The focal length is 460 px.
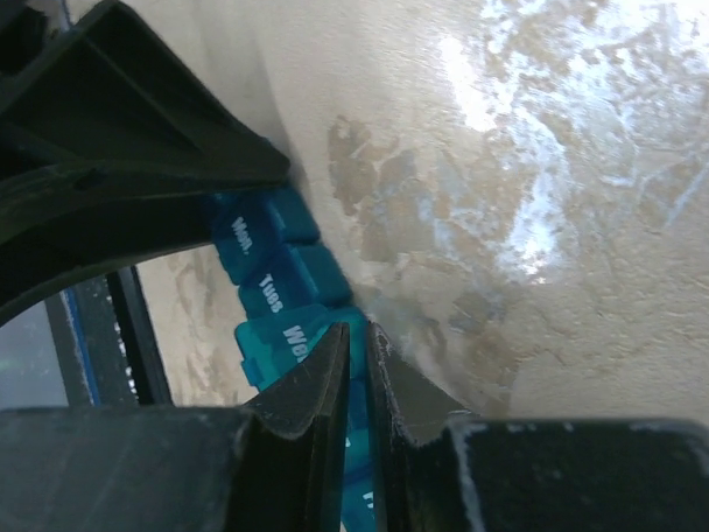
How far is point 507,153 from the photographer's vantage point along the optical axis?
0.140 m

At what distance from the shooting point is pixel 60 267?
0.161m

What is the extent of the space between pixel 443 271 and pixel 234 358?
0.130 metres

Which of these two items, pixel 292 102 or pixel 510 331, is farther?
pixel 292 102

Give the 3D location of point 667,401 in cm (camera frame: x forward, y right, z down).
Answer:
(11.9, 8.3, 3.6)

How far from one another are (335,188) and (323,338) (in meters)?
0.078

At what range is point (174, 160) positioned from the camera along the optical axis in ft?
0.489

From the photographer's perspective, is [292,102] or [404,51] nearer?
[404,51]

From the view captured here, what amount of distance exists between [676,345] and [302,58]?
16.6cm

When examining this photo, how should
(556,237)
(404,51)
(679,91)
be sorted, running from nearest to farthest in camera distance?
(679,91) < (556,237) < (404,51)

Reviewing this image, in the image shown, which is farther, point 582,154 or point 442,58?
point 442,58

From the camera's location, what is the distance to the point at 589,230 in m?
0.128

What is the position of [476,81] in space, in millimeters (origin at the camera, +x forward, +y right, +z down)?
(144, 38, -58)

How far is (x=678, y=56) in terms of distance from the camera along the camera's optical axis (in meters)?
0.112

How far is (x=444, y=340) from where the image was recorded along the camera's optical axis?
0.523 feet

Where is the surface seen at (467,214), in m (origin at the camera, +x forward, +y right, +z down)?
(0.150, 0.037, -0.017)

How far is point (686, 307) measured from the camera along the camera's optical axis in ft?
0.377

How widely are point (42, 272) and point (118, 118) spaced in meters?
0.061

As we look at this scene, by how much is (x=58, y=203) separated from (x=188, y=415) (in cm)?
11.2

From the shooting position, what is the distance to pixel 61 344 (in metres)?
0.367

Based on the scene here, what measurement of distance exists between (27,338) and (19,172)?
38.1cm

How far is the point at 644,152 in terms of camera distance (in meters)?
0.118

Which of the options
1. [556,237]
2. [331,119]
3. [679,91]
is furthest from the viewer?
[331,119]
